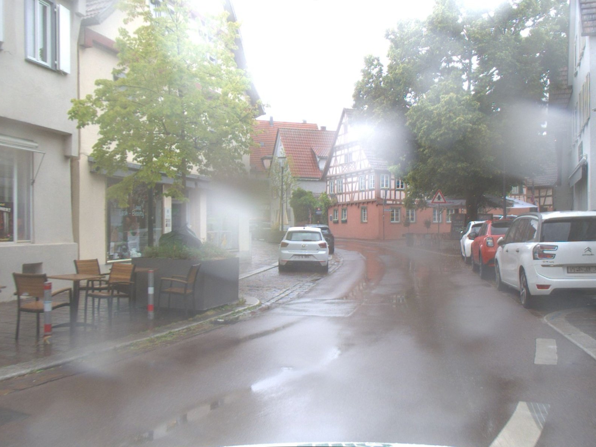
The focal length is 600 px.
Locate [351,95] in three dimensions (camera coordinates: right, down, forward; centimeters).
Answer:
(268, -610, 2990)

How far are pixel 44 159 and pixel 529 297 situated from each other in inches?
395

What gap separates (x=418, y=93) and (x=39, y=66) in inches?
768

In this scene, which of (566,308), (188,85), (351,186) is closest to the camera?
(566,308)

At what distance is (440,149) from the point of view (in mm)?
25444

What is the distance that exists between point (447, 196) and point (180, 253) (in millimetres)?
25094

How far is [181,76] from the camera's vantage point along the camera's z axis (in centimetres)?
1065

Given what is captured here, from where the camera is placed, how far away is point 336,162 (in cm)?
5445

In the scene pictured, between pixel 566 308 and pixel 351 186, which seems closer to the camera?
pixel 566 308

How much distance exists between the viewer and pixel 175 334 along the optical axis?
891cm

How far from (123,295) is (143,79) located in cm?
414

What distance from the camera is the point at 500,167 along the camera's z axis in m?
27.5

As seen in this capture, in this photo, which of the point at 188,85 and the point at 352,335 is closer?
the point at 352,335

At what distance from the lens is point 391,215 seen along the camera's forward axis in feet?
162

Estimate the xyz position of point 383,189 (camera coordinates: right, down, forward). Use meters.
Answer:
(7.01, -2.60, 48.79)

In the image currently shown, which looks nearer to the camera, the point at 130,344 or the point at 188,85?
the point at 130,344

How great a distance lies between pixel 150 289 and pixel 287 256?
1026 centimetres

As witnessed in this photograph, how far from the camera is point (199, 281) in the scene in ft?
35.0

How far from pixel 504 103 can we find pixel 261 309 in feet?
58.0

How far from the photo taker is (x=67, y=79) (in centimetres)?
1335

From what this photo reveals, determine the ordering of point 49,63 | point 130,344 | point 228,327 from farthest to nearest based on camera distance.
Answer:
point 49,63, point 228,327, point 130,344

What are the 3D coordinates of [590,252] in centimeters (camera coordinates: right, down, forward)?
(479, 45, 974)

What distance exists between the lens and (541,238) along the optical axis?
33.1 feet
